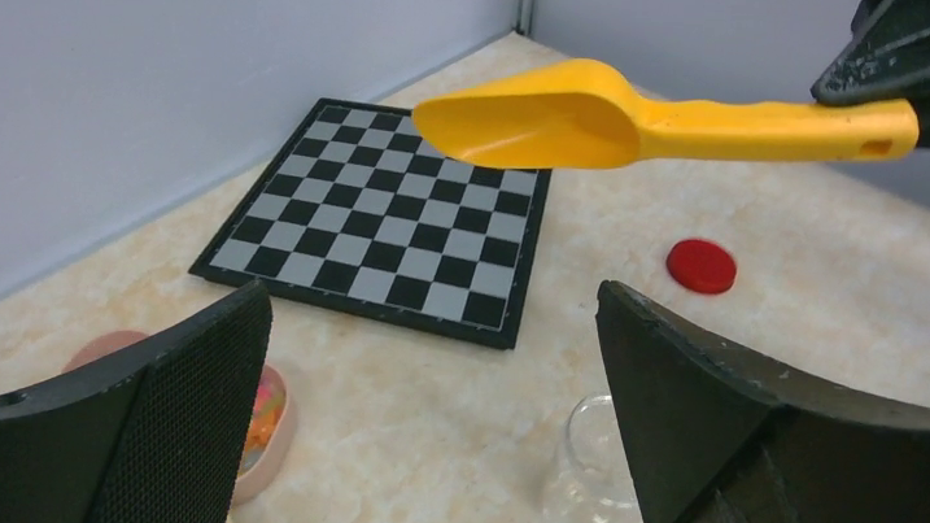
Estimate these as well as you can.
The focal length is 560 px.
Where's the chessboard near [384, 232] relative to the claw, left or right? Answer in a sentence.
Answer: In the photo, the chessboard is found to the left of the gripper.
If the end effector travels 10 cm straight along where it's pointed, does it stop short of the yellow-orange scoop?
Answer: yes
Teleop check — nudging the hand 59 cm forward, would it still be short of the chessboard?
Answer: no
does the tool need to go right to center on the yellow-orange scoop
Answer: yes
